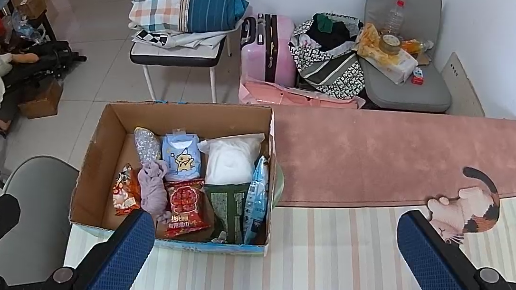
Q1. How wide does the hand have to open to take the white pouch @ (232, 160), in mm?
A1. approx. 93 mm

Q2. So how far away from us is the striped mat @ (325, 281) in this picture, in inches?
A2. approx. 18.0 in

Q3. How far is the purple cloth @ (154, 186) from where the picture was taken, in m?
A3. approx. 0.474 m

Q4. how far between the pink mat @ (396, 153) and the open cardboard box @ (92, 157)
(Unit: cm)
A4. approx. 62.6 cm

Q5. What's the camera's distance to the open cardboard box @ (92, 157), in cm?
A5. approx. 46.7 cm

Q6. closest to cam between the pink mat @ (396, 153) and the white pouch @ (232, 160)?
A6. the white pouch

